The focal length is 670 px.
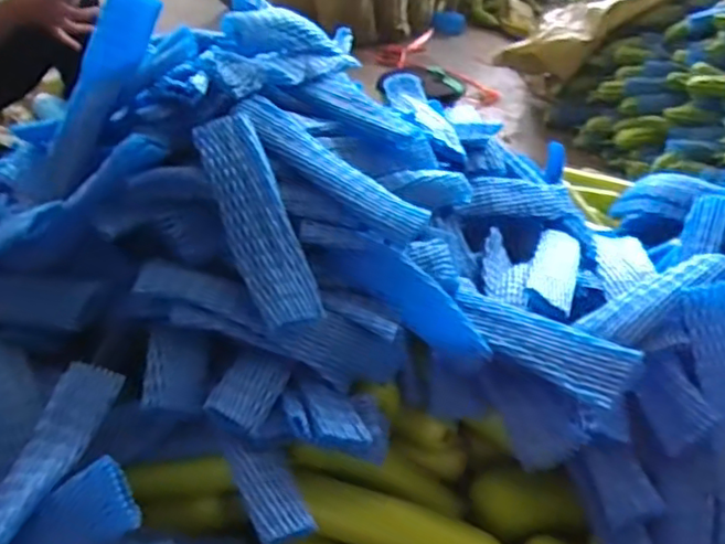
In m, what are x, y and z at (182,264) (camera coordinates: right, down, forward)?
(-0.178, -0.008, 0.656)

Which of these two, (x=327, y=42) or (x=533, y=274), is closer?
(x=533, y=274)

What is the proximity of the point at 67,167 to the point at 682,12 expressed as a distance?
1.697 meters

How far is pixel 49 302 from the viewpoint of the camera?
0.655m

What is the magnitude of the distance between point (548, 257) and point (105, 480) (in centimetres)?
57.9

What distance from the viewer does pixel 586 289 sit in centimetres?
79.6

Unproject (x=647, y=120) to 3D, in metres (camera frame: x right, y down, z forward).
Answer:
(0.685, -0.365, 1.666)

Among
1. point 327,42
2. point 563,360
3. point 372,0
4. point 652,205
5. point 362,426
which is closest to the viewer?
point 362,426

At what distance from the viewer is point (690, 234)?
2.571 feet

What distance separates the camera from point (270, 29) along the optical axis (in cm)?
78.1

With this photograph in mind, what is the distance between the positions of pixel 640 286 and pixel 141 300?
50.8 cm

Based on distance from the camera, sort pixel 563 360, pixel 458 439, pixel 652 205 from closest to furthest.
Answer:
pixel 563 360, pixel 458 439, pixel 652 205

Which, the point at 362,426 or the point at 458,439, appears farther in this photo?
the point at 458,439

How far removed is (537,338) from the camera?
68.8 cm

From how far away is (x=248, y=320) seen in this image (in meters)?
0.613

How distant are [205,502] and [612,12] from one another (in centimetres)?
167.2

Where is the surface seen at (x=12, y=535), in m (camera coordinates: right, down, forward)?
(-0.252, 0.190, 0.469)

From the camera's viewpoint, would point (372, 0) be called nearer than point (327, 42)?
No

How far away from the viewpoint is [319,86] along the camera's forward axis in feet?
2.646

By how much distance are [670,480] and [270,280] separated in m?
0.412

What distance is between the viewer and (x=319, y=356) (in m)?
0.635

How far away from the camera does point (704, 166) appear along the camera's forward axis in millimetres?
1431

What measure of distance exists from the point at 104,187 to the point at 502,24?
2.442m
